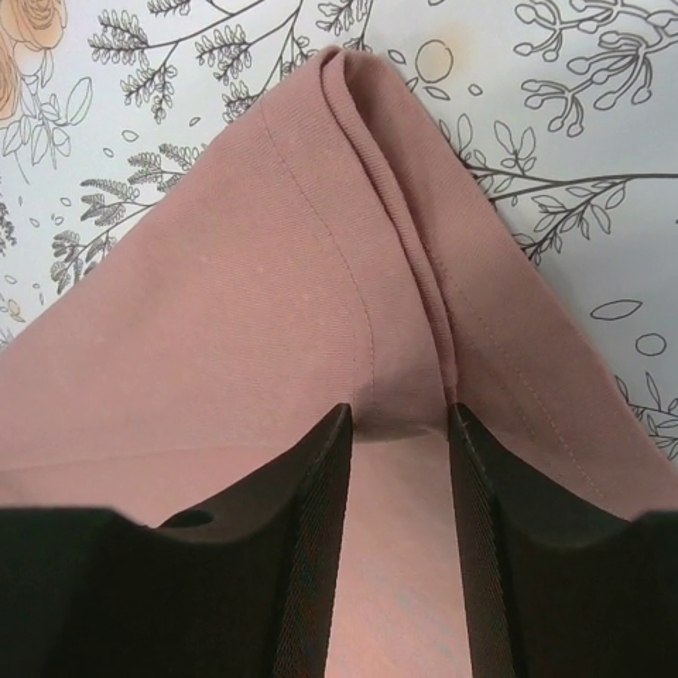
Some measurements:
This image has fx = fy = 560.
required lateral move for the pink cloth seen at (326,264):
Left.
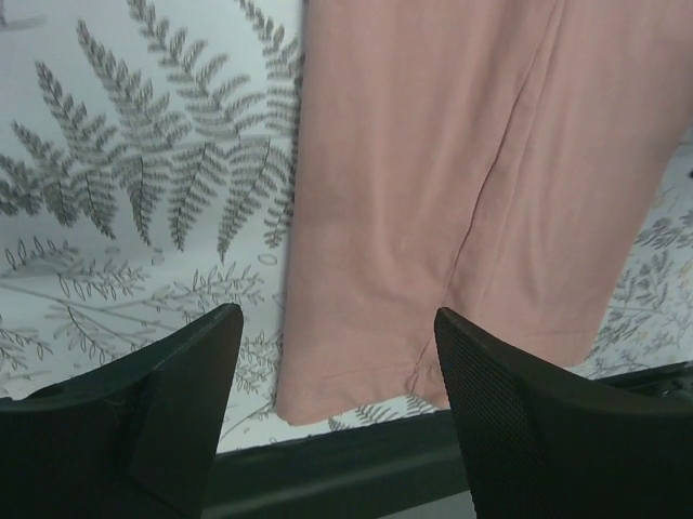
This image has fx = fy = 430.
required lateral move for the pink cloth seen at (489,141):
Right.
